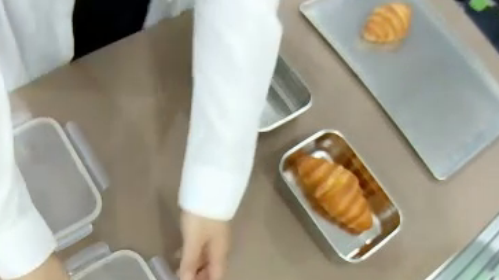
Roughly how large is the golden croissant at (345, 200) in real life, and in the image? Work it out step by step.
Real size ≈ 14.8 cm
Edge pixels: (301, 156), (371, 226)
Size in the image = sqrt((371 - 301)^2 + (226 - 156)^2) = 99 px
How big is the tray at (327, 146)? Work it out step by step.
Real size ≈ 18.9 cm
Edge pixels: (299, 144), (375, 250)
Size in the image = sqrt((375 - 299)^2 + (250 - 144)^2) = 130 px
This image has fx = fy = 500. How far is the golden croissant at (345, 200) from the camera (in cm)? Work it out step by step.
Depth = focal length * real size / size in the image = 500 * 14.8 / 99 = 74.7 cm
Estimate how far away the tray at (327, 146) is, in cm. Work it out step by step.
Depth = focal length * real size / size in the image = 500 * 18.9 / 130 = 72.7 cm
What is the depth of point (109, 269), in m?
0.673
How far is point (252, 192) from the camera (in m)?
0.730
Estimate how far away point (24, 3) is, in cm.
62.5
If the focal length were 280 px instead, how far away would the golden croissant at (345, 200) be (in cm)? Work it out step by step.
Depth = focal length * real size / size in the image = 280 * 14.8 / 99 = 41.9 cm
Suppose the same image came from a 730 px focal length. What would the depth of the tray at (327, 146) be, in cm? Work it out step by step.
Depth = focal length * real size / size in the image = 730 * 18.9 / 130 = 106.1 cm
